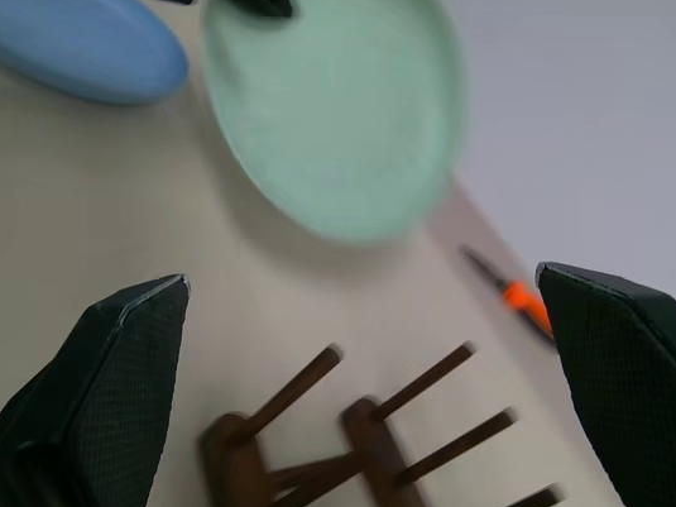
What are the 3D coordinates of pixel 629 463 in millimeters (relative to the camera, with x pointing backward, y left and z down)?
(-75, -43, 31)

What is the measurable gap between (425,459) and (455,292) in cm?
23.9

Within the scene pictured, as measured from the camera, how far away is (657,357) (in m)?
0.07

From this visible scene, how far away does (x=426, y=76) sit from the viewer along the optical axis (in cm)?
38.5

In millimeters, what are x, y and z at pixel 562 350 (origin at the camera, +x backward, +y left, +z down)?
(-95, -42, 18)

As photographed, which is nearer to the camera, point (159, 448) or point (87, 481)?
point (87, 481)

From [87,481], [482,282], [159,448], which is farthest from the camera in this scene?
[482,282]

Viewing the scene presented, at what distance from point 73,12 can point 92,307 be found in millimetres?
416

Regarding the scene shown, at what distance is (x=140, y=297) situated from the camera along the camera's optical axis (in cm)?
7.9

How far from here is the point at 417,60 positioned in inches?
14.98

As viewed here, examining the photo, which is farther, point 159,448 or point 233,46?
point 233,46

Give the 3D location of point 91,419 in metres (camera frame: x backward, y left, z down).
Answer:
(-0.060, 0.031, 0.021)

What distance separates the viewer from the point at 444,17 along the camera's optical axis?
1.224ft

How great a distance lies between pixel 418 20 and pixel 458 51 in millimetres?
39

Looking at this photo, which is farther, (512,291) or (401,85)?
(512,291)

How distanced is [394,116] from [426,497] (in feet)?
0.86

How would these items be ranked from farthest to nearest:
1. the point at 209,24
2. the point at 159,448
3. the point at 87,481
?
the point at 209,24 > the point at 159,448 > the point at 87,481

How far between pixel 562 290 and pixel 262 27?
0.954 feet

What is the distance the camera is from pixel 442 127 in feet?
1.29

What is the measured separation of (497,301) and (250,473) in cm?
38.6

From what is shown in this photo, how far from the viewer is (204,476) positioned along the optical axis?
224 mm

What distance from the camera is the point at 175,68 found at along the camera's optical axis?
0.41 m

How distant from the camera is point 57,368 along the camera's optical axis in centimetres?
6.3
